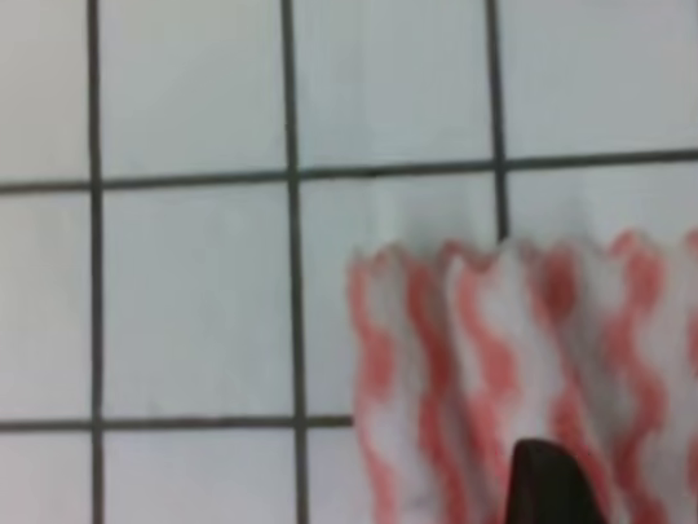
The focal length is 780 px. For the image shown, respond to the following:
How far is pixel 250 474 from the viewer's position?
0.537ft

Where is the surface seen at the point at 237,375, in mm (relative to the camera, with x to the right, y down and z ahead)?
(-24, 24, 166)

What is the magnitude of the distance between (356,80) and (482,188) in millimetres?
35

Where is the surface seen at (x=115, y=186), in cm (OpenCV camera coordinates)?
(-5.0, -1.6, 16.7)

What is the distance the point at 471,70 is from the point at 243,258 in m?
0.061

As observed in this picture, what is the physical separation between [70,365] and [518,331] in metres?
0.094

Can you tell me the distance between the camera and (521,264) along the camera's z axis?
150 mm

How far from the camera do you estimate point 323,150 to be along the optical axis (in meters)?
0.167

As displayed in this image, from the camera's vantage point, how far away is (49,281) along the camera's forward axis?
0.551 ft

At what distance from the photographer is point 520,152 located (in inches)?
6.44

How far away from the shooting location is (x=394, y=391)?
149 millimetres

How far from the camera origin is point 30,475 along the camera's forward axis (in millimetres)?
166

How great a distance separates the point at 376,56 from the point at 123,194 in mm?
61

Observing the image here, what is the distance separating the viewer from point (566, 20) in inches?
6.52

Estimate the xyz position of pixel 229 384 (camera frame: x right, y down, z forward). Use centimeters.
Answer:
(-2.5, 2.6, 16.6)

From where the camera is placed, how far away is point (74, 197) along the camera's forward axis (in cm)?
16.8

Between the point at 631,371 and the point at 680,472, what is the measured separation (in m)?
0.020

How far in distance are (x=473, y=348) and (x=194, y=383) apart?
0.196 feet
